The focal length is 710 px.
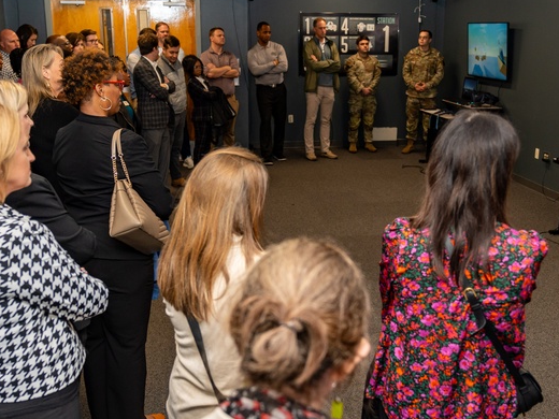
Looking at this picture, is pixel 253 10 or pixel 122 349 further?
pixel 253 10

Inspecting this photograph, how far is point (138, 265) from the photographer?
106 inches

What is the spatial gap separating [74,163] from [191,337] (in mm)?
1114

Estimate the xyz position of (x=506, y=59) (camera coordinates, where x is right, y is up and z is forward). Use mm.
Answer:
(2505, 1648, 7781)

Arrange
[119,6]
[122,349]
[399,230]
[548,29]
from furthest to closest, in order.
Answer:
[119,6], [548,29], [122,349], [399,230]

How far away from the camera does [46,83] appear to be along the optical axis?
11.3 feet

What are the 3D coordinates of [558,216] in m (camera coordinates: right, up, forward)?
(2.54, -0.06, 6.34)

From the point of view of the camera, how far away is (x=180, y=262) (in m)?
1.64

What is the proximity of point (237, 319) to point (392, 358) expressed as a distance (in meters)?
0.81

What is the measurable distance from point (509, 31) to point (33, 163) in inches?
240

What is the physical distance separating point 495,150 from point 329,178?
20.5 ft

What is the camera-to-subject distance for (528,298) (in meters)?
1.60

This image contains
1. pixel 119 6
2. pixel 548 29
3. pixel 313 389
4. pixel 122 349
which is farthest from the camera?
pixel 119 6

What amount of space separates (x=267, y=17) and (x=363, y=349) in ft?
28.5

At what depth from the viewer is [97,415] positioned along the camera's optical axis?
290 centimetres

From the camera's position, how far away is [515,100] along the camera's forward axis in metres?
7.78

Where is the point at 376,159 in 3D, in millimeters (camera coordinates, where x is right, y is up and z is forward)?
(1224, 623, 8902)

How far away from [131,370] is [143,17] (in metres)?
6.78

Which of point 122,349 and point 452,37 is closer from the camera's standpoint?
point 122,349

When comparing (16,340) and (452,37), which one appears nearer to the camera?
(16,340)

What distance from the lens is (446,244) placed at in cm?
158

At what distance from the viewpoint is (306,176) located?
313 inches

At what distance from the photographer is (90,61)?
2.61 meters
